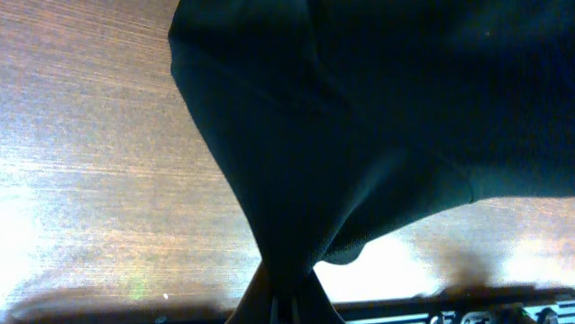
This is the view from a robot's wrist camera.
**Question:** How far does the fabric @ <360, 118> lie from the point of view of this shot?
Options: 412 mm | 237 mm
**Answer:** 237 mm

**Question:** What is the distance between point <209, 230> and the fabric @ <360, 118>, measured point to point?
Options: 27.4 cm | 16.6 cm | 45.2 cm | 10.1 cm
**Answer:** 16.6 cm

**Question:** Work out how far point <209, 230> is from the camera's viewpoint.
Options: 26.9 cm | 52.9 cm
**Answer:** 26.9 cm

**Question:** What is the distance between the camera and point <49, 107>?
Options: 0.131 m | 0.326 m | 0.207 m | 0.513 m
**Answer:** 0.207 m

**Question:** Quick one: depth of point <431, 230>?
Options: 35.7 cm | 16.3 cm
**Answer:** 35.7 cm

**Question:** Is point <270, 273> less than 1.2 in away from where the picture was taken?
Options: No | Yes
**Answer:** No

